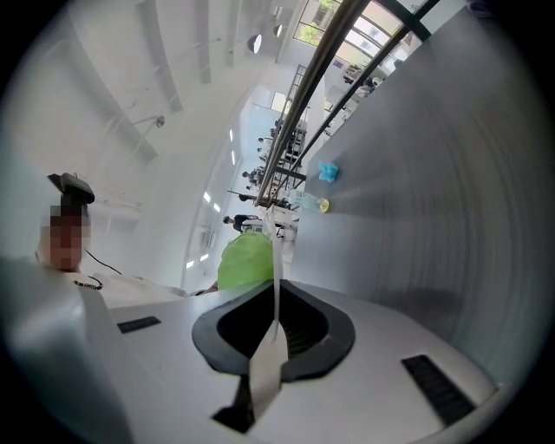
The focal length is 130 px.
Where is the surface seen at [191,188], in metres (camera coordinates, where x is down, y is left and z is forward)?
(-0.675, 1.948, 2.632)

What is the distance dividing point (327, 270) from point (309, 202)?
26.9 centimetres

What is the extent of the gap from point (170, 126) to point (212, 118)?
44.40 inches

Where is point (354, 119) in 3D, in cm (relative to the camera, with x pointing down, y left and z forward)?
(-44.1, -34.5, 44.9)

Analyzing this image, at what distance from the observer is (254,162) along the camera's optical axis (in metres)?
4.605

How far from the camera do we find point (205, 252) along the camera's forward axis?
4.004m

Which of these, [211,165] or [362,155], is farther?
[211,165]

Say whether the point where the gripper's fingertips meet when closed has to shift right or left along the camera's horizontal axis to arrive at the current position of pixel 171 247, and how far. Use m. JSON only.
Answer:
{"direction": "left", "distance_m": 2.305}

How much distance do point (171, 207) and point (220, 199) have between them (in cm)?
194.1

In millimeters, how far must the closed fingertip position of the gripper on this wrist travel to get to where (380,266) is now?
295

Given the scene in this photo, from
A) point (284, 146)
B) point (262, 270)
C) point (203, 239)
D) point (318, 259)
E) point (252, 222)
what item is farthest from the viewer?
point (203, 239)

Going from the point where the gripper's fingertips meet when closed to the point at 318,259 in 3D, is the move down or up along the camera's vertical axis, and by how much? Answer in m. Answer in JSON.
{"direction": "down", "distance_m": 0.117}

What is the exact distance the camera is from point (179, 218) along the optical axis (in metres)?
2.484

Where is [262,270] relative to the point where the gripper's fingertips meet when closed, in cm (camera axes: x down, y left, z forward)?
(-0.8, 0.5, 0.1)

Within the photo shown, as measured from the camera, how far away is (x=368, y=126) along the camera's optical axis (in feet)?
1.196

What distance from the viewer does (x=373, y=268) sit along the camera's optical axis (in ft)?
0.877

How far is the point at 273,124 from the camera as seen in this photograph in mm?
4537

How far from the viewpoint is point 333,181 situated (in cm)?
54.3

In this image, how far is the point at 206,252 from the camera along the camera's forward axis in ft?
13.191

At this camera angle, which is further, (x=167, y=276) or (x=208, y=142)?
(x=208, y=142)

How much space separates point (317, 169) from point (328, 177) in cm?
22.1

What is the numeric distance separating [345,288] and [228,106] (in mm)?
4694

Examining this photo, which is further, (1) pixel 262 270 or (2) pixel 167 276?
(2) pixel 167 276

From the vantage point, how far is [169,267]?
7.630 ft

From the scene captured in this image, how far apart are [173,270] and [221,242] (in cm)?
199.7

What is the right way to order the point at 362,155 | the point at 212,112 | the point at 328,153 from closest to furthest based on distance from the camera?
the point at 362,155 → the point at 328,153 → the point at 212,112

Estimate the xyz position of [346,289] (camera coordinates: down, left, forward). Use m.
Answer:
(0.206, -0.202, 0.325)
